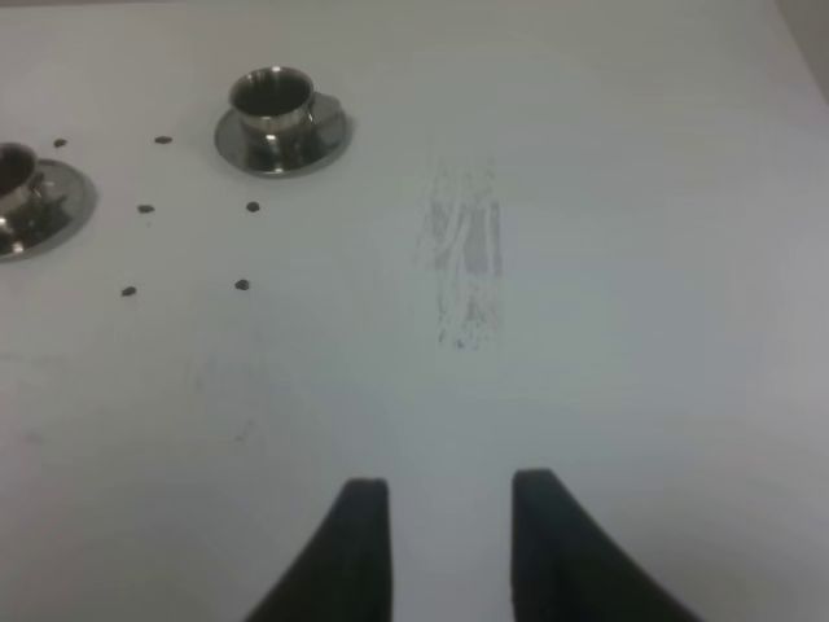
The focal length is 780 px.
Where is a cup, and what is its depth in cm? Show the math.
Pixel: (272, 100)
Endpoints: (240, 126), (314, 93)
Size in the image = √((314 - 240)² + (126 - 93)²) = 81 px
True size ≈ 5.5 cm
Distance from the camera = focal length · true size / size in the image = 780 · 5.5 / 81 = 53.0 cm
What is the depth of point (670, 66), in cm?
60.4
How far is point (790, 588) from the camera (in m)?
0.10
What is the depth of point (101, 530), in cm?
9.9
